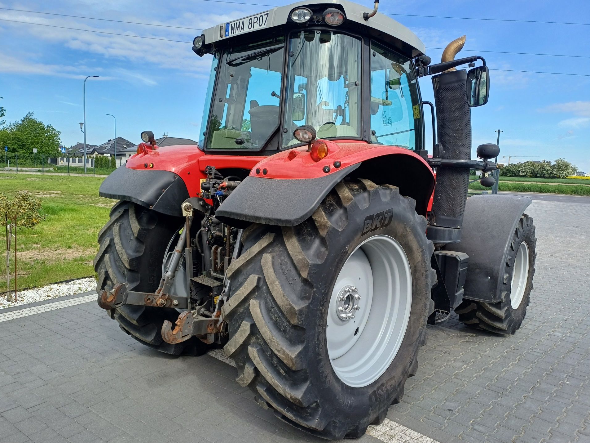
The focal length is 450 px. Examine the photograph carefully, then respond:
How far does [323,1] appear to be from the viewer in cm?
299

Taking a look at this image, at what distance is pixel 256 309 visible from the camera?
240 cm

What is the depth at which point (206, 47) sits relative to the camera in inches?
154

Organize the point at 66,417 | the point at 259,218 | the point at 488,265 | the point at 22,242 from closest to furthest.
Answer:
the point at 259,218 < the point at 66,417 < the point at 488,265 < the point at 22,242

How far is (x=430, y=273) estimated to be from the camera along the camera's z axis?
3216 millimetres

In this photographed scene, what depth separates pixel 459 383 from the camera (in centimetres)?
357

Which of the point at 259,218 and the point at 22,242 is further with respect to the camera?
the point at 22,242

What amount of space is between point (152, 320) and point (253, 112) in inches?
74.9

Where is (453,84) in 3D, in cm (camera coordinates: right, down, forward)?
(138, -119, 393)

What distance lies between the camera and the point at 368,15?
10.2ft

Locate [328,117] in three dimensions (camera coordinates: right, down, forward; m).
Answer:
(0.24, -0.73, 3.17)

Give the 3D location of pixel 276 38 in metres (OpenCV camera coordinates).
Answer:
(-0.14, -1.36, 3.34)

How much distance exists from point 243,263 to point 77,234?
8.88 m

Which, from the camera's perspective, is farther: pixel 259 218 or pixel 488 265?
pixel 488 265

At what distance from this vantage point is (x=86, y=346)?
411cm

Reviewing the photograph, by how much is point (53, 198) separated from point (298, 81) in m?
17.5

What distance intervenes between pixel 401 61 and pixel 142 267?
276 centimetres

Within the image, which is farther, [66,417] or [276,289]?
[66,417]

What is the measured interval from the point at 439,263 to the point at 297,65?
214 cm

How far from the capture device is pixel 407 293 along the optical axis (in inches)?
127

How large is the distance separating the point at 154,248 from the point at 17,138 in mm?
61323

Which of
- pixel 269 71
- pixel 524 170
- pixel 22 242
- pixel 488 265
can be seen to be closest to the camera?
pixel 269 71

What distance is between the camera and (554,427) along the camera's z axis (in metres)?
2.99
